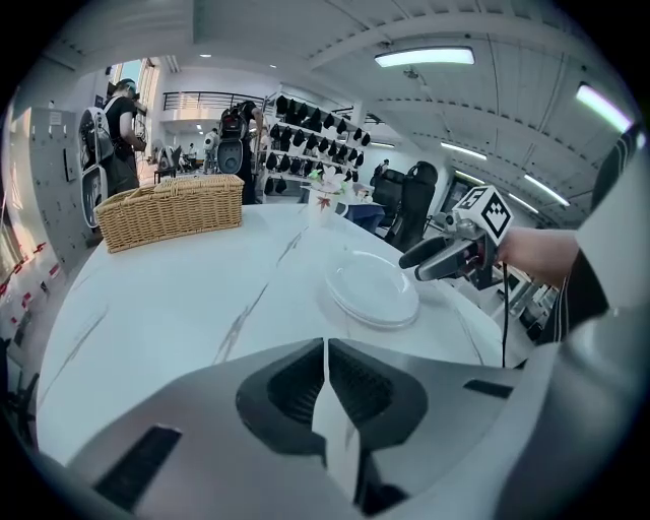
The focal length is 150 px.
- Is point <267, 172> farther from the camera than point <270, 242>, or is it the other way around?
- point <267, 172>
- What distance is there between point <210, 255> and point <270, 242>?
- ~11.4 centimetres
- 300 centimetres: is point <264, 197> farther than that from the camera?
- no
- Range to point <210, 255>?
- ~22.2 centimetres
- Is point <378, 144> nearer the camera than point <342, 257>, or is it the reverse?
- point <342, 257>
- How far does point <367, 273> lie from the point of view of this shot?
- ~27.1 centimetres
